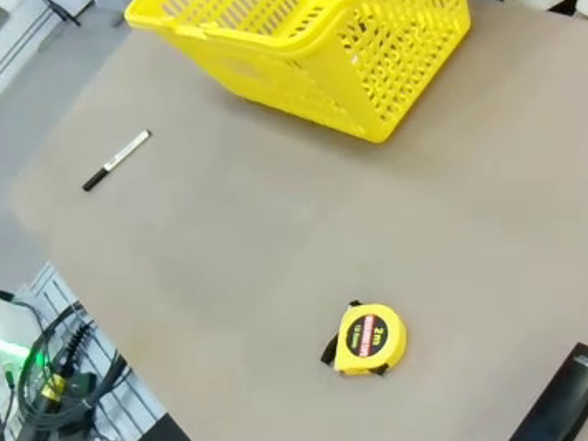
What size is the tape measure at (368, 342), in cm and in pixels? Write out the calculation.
True size ≈ 6.3 cm
Endpoints: (352, 373), (388, 307)
Size in the image = √((388 - 352)² + (373 - 307)²) = 75 px
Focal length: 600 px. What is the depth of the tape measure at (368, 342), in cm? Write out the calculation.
Distance from the camera = focal length × true size / size in the image = 600 × 6.3 / 75 = 50.4 cm
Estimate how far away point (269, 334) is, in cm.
58.7
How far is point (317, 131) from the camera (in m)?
0.682
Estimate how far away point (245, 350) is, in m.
0.592
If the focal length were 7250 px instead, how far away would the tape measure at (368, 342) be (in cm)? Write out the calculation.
Distance from the camera = focal length × true size / size in the image = 7250 × 6.3 / 75 = 609.0 cm
